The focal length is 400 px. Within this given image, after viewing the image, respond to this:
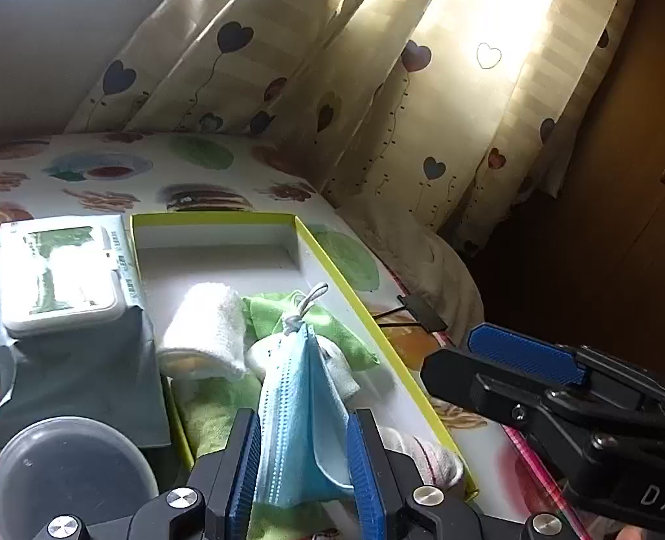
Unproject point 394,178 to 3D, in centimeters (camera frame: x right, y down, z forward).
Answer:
(13.2, -19.6, 82.9)

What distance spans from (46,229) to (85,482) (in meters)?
0.16

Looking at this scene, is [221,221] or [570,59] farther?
[570,59]

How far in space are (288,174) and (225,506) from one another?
1.593ft

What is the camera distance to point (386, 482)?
82mm

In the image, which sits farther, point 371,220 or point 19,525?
point 371,220

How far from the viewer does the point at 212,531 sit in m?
0.07

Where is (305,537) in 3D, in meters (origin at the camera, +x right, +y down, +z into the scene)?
(-0.010, 0.116, 0.144)

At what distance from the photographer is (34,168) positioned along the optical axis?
13.54 inches

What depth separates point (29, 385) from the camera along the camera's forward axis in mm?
132

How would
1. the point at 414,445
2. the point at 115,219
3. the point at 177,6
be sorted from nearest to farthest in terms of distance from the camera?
the point at 414,445, the point at 115,219, the point at 177,6

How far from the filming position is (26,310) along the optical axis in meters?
0.14

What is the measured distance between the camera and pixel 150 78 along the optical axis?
1.460 feet

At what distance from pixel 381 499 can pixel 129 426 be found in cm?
13.8

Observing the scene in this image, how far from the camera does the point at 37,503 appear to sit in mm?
95

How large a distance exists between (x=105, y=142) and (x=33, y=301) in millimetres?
368

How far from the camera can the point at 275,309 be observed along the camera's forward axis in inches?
10.70
